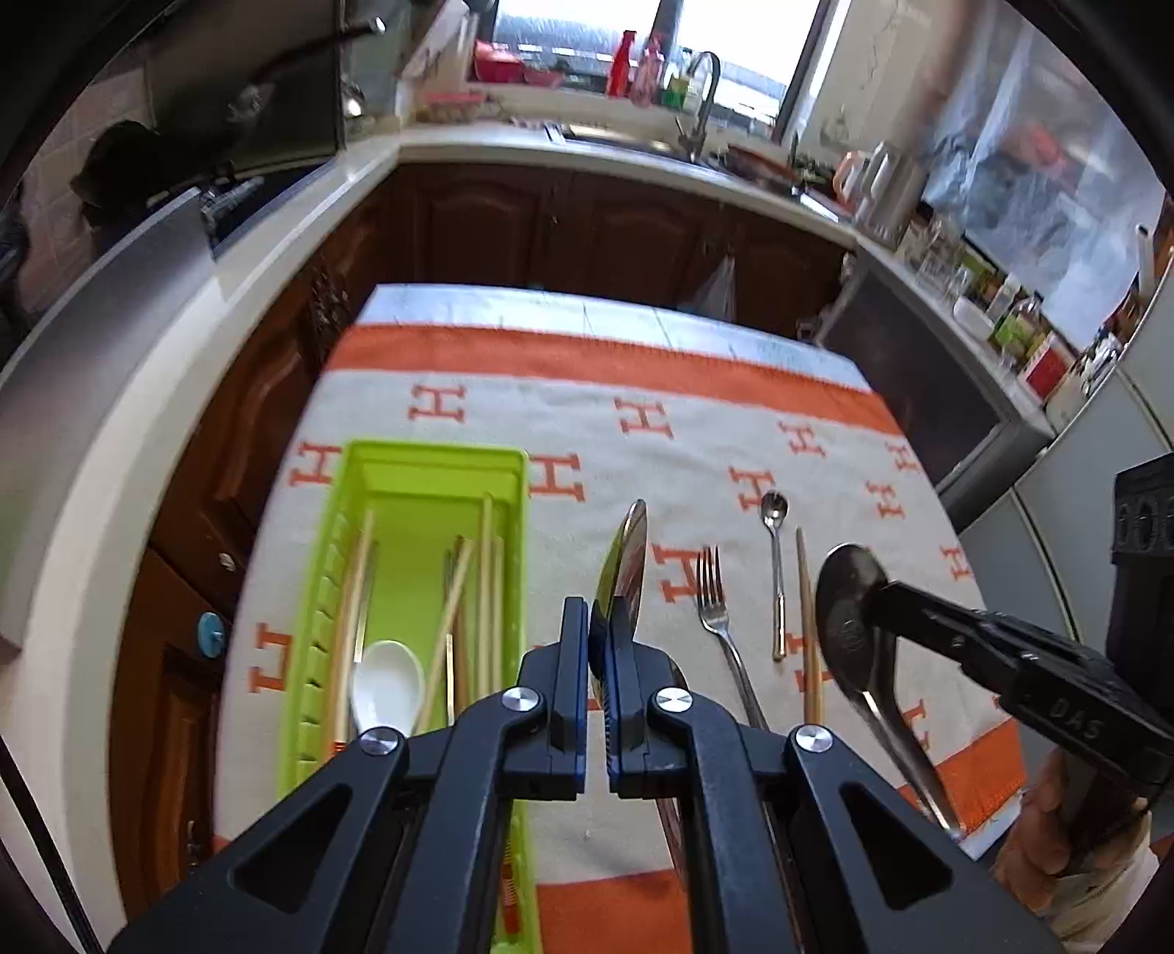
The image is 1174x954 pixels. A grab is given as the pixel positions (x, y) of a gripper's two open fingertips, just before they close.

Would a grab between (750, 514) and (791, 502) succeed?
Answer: Yes

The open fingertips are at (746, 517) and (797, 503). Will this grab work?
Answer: Yes

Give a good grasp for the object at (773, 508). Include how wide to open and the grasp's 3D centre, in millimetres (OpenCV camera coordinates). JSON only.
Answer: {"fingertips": [[741, 509], [800, 507]], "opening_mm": 63, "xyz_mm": [155, 8, 352]}

